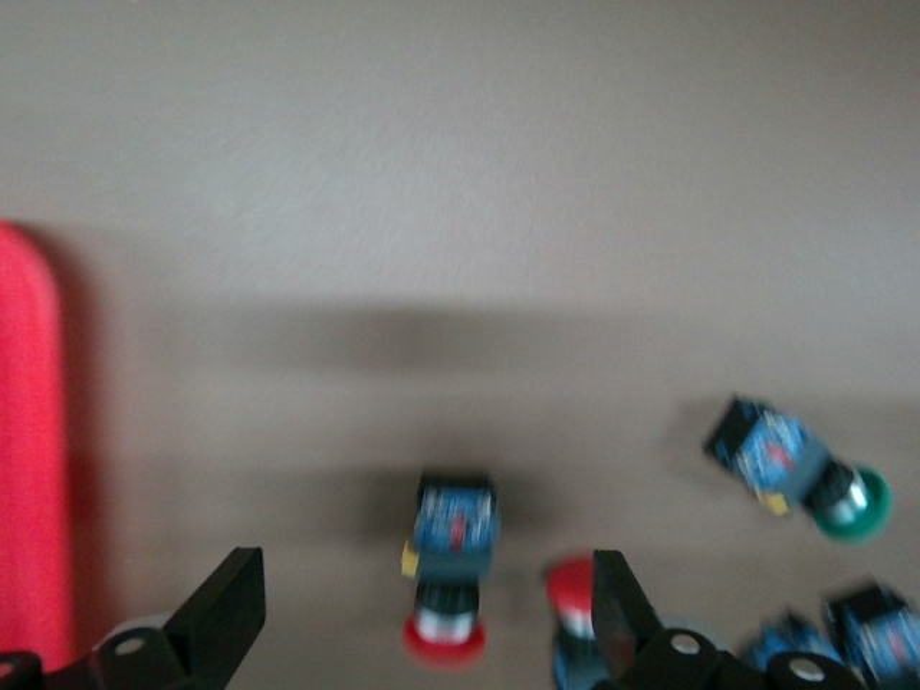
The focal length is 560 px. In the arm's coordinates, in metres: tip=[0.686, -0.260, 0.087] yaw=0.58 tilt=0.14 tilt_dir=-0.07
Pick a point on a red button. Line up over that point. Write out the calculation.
Red button: pixel (450, 555)
Spot straight below the gripper: (418, 448)
Error right in the image ≈ 0.011 m
Error up in the image ≈ -0.038 m
Image right, in the arm's axes = (cos(yaw), sin(yaw)) = (cos(0.58), sin(0.58)) = (0.836, 0.548)
Image up, in the arm's axes = (-sin(yaw), cos(yaw)) = (-0.548, 0.836)
Move = error right * image right + error up * image up = 0.011 * (0.836, 0.548) + (-0.038) * (-0.548, 0.836) = (0.030, -0.026) m
Goal = tip + move = (0.686, -0.260) + (0.030, -0.026) = (0.716, -0.286) m
Length of the move = sqrt(0.030^2 + (-0.026)^2) = 0.040 m
Lined up before moving (within 0.02 m)? 0.040 >= 0.02, so no
